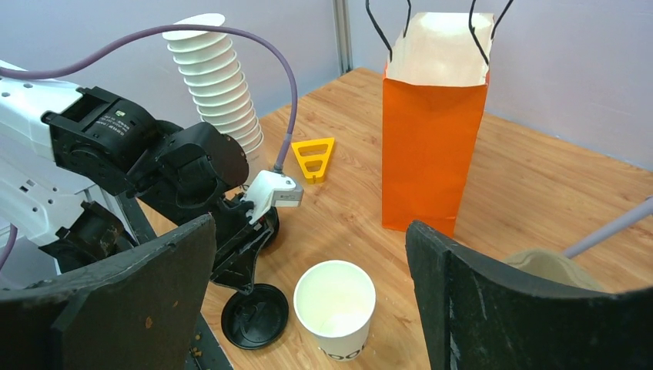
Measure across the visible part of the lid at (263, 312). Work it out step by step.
True size: about 9.2 cm
Edge pixels: (224, 332), (287, 301)
Apparent size = sqrt((287 - 224)^2 + (332 - 301)^2) = 70 px
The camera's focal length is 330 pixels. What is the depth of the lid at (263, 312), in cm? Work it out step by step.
Distance = focal length * true size / apparent size = 330 * 9.2 / 70 = 43.4 cm
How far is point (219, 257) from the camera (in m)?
0.383
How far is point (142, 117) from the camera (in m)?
0.303
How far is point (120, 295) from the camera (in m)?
0.079
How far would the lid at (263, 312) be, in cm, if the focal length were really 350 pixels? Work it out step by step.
Distance = focal length * true size / apparent size = 350 * 9.2 / 70 = 46.0 cm
